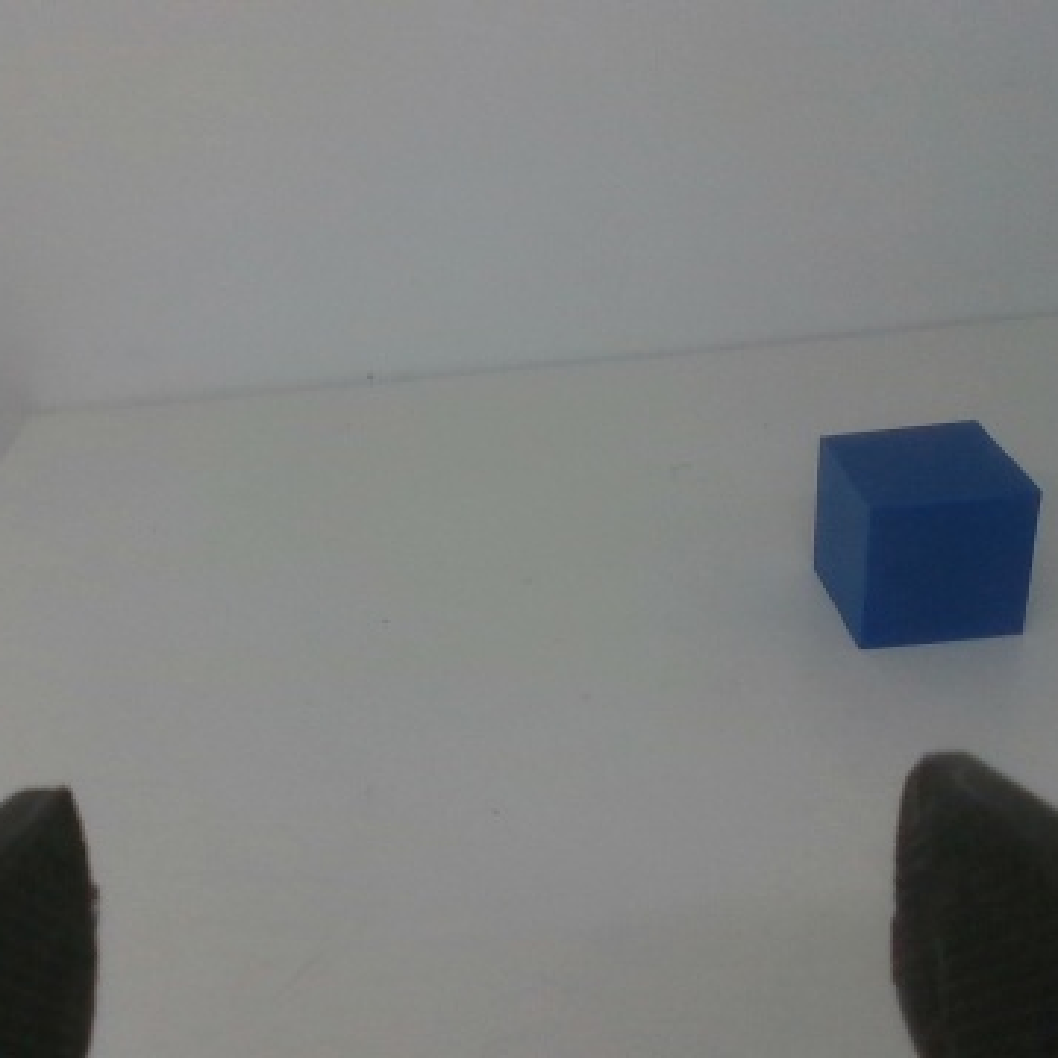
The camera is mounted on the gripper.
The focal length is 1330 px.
The blue cube seen at (x=927, y=501) — how wide is it in reality? Use cm. A rough figure will do. Write numbers in words. seven centimetres
camera to the blue cube seen at (x=927, y=501) distance pls
Use cm. A rough figure will do. Write numbers in words. thirty-eight centimetres
